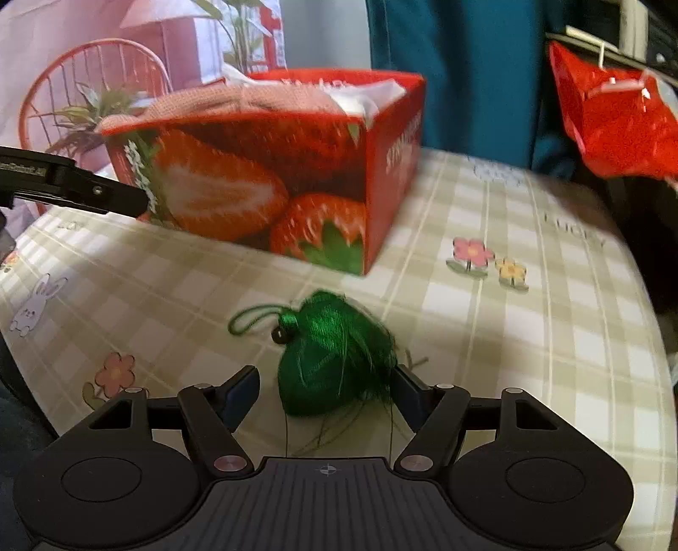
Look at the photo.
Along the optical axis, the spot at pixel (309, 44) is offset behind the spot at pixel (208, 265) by 123.4 cm.
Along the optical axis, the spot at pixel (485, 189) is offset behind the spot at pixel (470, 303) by 12.0 cm.
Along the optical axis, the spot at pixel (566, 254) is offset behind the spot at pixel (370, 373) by 12.3 cm.
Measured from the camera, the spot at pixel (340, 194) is 19.8 cm away.
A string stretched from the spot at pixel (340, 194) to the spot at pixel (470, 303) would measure 12.6 cm.
